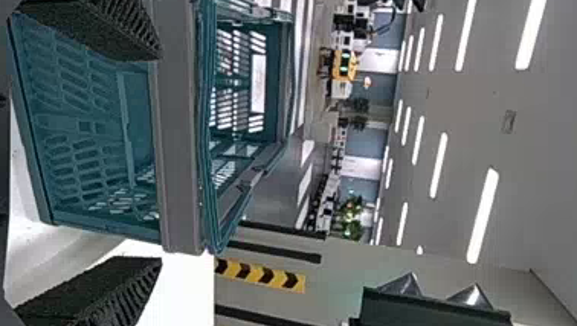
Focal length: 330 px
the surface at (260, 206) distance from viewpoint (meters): 4.03
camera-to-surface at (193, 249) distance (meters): 0.26
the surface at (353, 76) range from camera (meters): 6.89
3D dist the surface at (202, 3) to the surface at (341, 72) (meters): 6.83
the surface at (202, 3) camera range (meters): 0.20
